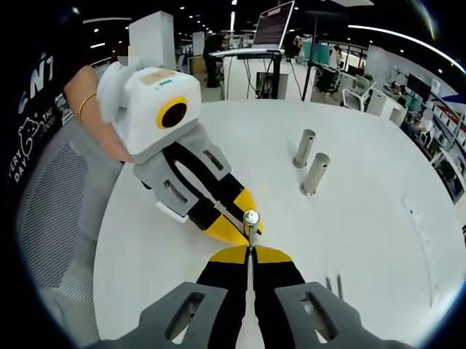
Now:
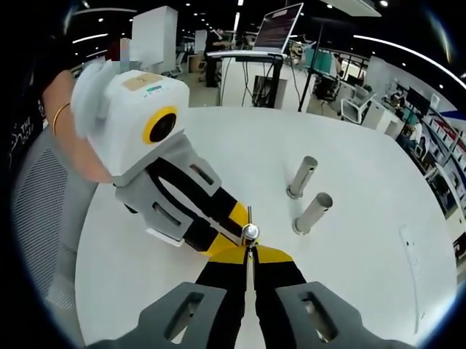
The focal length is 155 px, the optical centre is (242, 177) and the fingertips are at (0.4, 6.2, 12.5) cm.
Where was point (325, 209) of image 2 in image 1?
[324, 164]
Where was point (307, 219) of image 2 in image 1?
[312, 180]
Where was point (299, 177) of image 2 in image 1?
[302, 148]
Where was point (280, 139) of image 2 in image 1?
[284, 124]
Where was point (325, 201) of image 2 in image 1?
[323, 157]
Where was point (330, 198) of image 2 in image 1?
[327, 156]
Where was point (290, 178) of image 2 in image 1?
[294, 152]
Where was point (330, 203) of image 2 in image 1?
[327, 159]
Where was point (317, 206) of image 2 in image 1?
[318, 164]
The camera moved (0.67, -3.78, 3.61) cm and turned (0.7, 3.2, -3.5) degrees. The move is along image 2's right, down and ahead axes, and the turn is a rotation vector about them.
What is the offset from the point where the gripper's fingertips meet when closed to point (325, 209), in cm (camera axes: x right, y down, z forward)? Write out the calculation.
Same point in image 1: (324, 164)
Lens distortion: too large to triangulate
Depth by eye: about 13.4 cm
Right of the camera: about 8.1 cm
Down from the camera: about 3.1 cm
From the fingertips = (right, down, depth) - fingertips = (8.1, 3.1, 13.4) - (0.4, 6.2, 12.5) = (7.7, -3.1, 0.9) cm
If I closed now, would that point be between the fingertips? no
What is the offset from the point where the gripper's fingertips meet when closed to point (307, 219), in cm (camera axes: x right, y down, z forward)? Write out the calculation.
Same point in image 1: (312, 180)
Lens distortion: too large to triangulate
Depth by eye: about 15.8 cm
Right of the camera: about 7.2 cm
Down from the camera: about 4.7 cm
From the fingertips = (right, down, depth) - fingertips = (7.2, 4.7, 15.8) - (0.4, 6.2, 12.5) = (6.8, -1.5, 3.3) cm
If I closed now, would that point be between the fingertips? no
